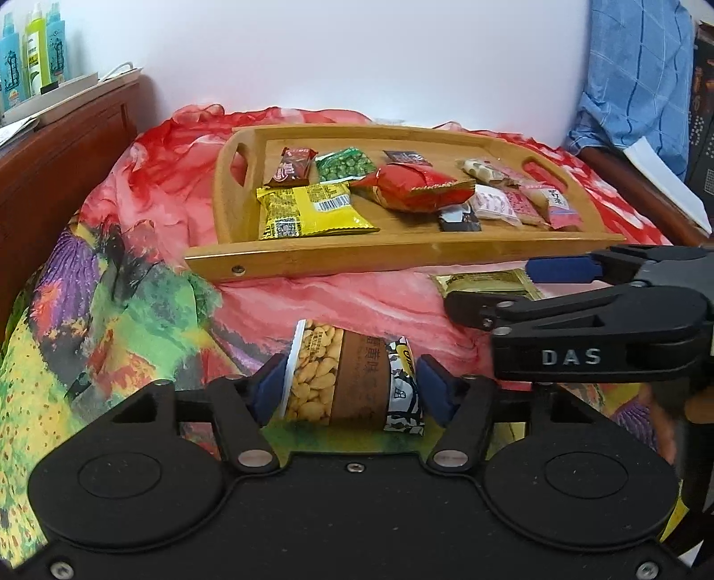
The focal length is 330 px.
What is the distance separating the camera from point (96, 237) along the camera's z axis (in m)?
0.241

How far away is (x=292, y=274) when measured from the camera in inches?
8.04

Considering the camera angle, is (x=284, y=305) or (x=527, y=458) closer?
(x=527, y=458)

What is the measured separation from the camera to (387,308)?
0.646 feet

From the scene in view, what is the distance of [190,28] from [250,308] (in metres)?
0.592

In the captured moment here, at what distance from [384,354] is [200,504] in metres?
0.117

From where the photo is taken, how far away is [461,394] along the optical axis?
3.80 inches

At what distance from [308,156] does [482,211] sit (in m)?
0.168

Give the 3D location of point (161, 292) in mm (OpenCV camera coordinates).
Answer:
(-128, 7, 195)

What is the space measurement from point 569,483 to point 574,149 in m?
0.840

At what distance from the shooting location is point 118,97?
1.196 feet

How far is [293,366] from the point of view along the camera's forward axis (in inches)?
5.77

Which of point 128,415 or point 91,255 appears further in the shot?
point 91,255

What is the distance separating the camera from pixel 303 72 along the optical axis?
53.8 cm

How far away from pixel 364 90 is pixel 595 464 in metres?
0.676

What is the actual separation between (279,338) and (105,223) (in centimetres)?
21.8

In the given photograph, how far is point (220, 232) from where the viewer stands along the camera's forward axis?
197mm

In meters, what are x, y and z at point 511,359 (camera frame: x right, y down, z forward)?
(0.058, 0.029, 0.111)

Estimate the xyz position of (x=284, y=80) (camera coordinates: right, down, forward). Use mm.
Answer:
(-134, -385, 543)

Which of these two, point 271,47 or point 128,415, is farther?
point 271,47

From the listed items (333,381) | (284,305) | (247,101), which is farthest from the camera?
(247,101)

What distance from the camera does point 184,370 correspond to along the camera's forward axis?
158 mm

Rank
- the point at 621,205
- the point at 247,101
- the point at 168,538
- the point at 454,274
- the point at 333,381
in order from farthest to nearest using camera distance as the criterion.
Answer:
1. the point at 247,101
2. the point at 621,205
3. the point at 454,274
4. the point at 333,381
5. the point at 168,538
